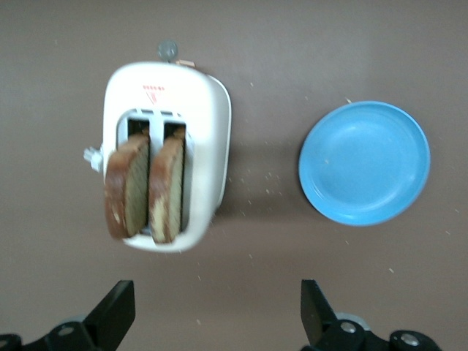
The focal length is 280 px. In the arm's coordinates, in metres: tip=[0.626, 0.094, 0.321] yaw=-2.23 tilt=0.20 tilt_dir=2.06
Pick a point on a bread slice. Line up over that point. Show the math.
Bread slice: at (126, 183)
Going straight down, the gripper lands at: (246, 163)
Error right in the image ~ -0.101 m
Error up in the image ~ 0.031 m (measured in the arm's xy plane; from this camera angle, the point appears below the landing spot)
Image right, in the arm's axes = (cos(yaw), sin(yaw)) = (cos(-2.23), sin(-2.23)) = (-0.612, -0.790)
Image up, in the arm's axes = (-sin(yaw), cos(yaw)) = (0.790, -0.612)
Move = error right * image right + error up * image up = -0.101 * (-0.612, -0.790) + 0.031 * (0.790, -0.612) = (0.086, 0.061) m
Goal = tip + move = (0.626, 0.094) + (0.086, 0.061) = (0.712, 0.155) m
Length of the move = sqrt(0.086**2 + 0.061**2) = 0.105 m
Lined up to begin with (within 0.02 m)? 0.105 >= 0.02, so no
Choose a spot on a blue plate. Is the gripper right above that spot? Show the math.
Blue plate: at (364, 159)
Going straight down, the gripper lands at: (246, 163)
Error right in the image ~ 0.192 m
Error up in the image ~ 0.007 m
Image right, in the arm's axes = (cos(yaw), sin(yaw)) = (cos(-2.23), sin(-2.23)) = (-0.612, -0.790)
Image up, in the arm's axes = (-sin(yaw), cos(yaw)) = (0.790, -0.612)
Move = error right * image right + error up * image up = 0.192 * (-0.612, -0.790) + 0.007 * (0.790, -0.612) = (-0.112, -0.156) m
Goal = tip + move = (0.626, 0.094) + (-0.112, -0.156) = (0.514, -0.062) m
Length of the move = sqrt((-0.112)**2 + (-0.156)**2) = 0.192 m
Lined up (within 0.02 m)? 0.192 >= 0.02, so no
